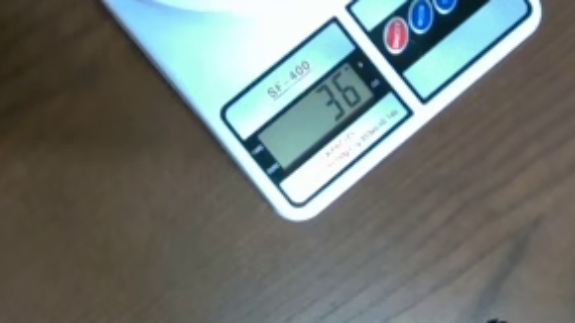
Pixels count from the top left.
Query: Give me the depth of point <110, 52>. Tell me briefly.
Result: Maybe 11.7 in.
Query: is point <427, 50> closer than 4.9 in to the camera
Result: No
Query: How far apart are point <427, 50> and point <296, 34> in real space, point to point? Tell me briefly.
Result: I'd say 2.3 in.
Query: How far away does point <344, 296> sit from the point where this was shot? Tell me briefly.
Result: It's roughly 11.8 in from the lens.
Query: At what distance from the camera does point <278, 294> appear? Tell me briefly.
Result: Estimated at 11.7 in.
